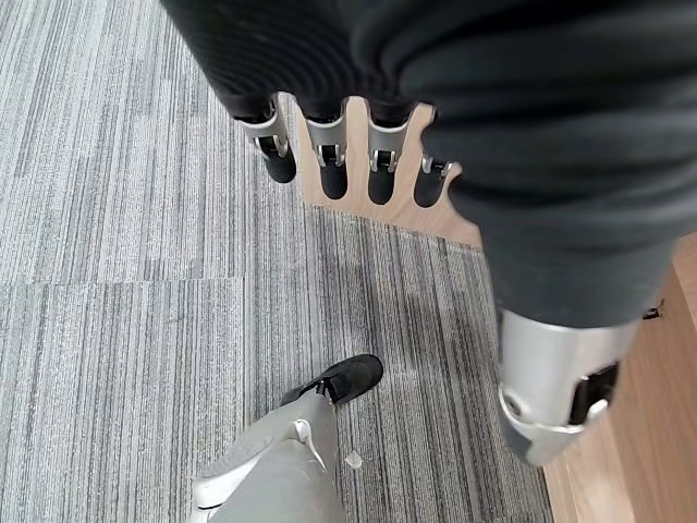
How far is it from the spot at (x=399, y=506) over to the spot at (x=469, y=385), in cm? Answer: 22.3 cm.
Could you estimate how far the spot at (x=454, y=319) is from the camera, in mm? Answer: 626 mm.
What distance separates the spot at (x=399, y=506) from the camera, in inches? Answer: 20.8 in.
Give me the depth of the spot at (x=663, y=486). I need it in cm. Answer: 50.7 cm.
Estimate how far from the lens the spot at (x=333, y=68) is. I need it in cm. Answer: 6.8 cm.
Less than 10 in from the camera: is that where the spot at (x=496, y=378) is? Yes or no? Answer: No.
